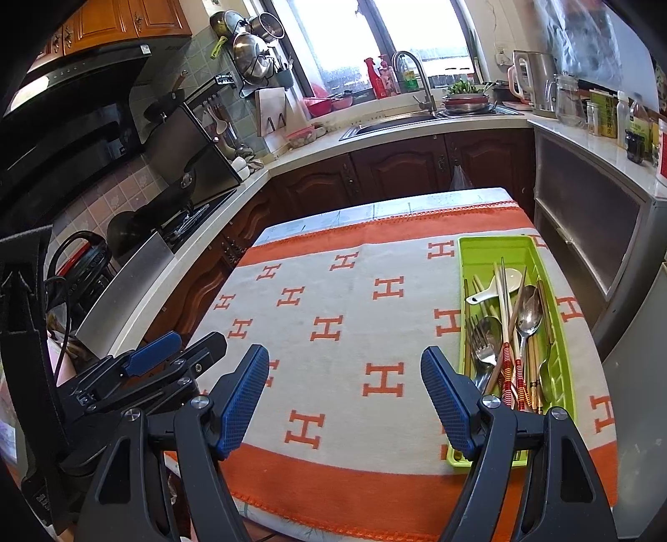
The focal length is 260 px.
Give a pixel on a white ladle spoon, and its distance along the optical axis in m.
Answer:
(513, 279), 0.293 m

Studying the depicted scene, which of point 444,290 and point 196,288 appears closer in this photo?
point 444,290

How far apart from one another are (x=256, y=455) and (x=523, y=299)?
37.1 centimetres

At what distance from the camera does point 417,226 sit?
0.48 meters

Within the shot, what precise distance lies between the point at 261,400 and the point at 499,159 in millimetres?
1074

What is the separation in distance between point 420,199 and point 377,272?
0.27m

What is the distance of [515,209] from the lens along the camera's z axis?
423 mm

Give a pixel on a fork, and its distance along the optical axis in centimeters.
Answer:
(481, 343), 25.0 centimeters

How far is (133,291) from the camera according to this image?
463 mm

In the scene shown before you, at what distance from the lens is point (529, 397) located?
185 mm

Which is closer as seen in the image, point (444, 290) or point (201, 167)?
point (444, 290)

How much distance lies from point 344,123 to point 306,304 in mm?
1285

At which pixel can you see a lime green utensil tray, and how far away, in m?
(492,249), 0.332 m

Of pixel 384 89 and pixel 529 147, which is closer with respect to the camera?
pixel 529 147

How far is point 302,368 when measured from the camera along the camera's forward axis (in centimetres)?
32.8

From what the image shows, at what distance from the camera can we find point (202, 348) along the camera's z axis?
0.468 ft

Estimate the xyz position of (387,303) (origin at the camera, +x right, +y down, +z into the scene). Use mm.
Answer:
(62, 25, 364)

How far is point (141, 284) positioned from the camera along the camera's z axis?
1.597 feet

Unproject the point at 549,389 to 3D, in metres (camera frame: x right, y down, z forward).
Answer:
(0.210, 0.106, 0.183)

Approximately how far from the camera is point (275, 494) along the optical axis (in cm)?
20.3
